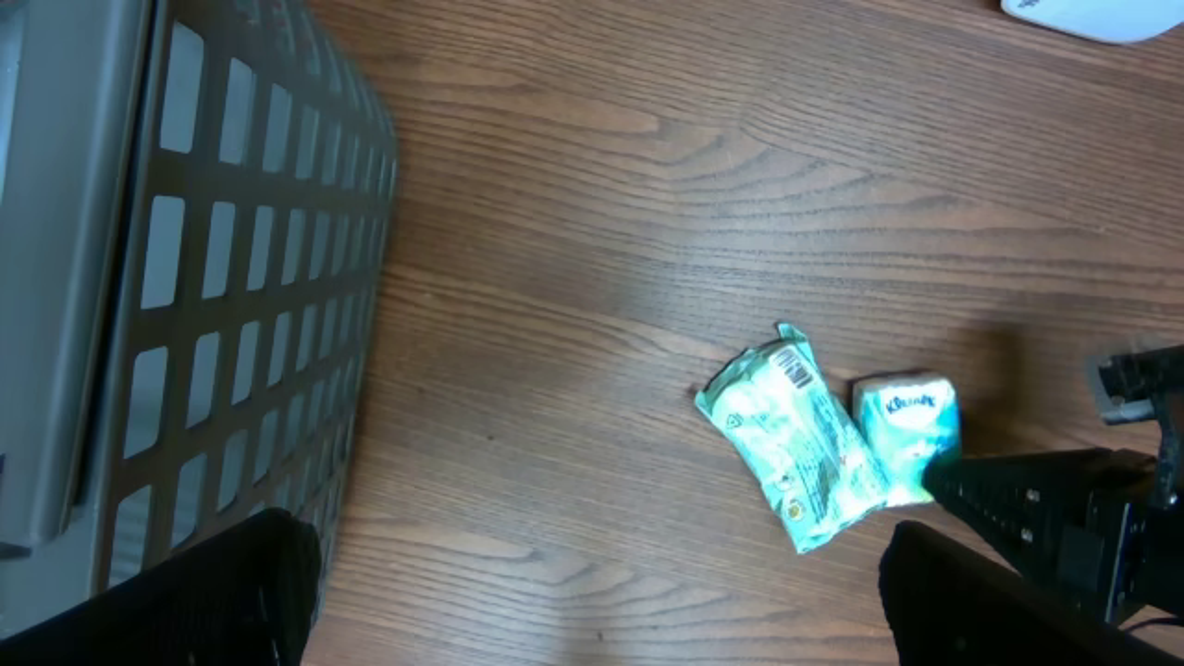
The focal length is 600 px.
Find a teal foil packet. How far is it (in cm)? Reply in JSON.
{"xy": [766, 400], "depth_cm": 35.7}
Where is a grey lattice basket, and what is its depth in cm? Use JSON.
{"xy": [232, 280], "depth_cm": 16.7}
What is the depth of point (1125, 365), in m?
0.276
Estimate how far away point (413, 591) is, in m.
0.402
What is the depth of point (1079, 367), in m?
0.376
